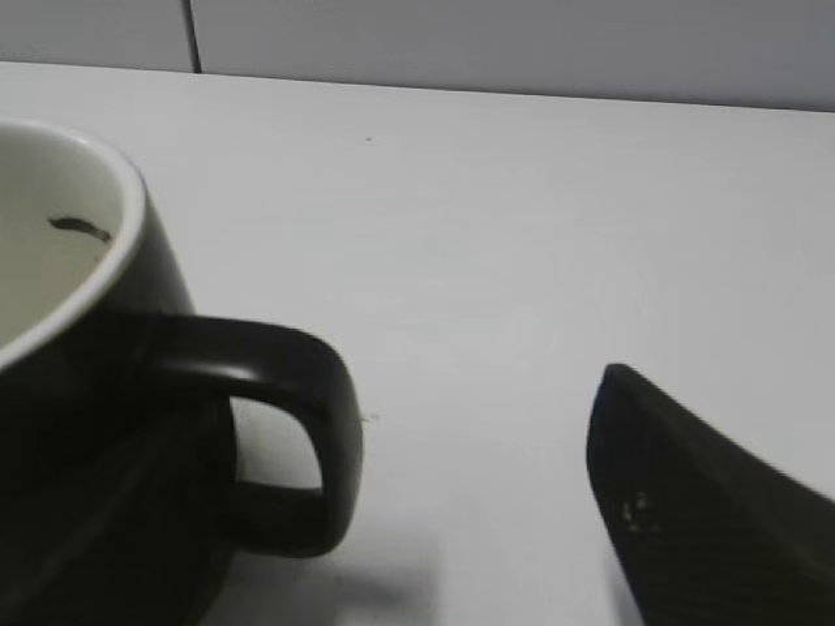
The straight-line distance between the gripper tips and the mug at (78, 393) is 6 centimetres.
